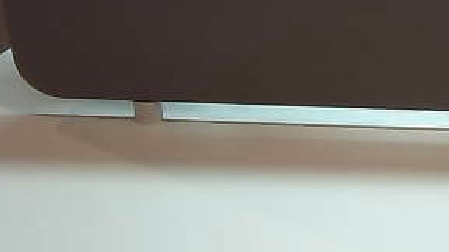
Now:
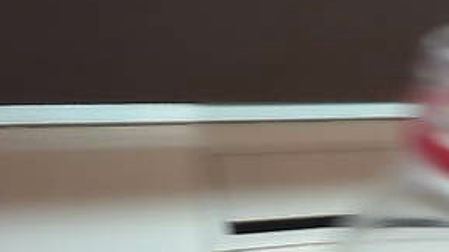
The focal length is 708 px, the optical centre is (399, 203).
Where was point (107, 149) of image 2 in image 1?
[429, 144]
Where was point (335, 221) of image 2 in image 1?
out of view
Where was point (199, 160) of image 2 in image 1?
out of view
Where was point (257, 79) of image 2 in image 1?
out of view
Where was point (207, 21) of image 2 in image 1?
out of view
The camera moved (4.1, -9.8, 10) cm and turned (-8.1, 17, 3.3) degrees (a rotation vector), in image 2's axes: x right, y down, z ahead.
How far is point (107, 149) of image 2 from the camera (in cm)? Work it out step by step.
Match in image 1: (429, 144)
Lens distortion: small
With the camera's turn undone = (429, 144) rotated by (8.1, -17, -3.3) degrees = (206, 41)
Disparity in y = 41 - 149 = -108 px
Pixels from centre = 41 - 203 = -162 px
Depth = (focal length * move down - pixels from centre * move ahead) / disparity = (708 * (-9.8) - (-162) * 10) / (-108) = (-6938.4 - (-1620)) / (-108) = -5318.4 / (-108) = 49.2 cm
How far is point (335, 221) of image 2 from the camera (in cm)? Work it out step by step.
Match in image 1: out of view, so can't triangulate
Depth ≈ 46.2 cm
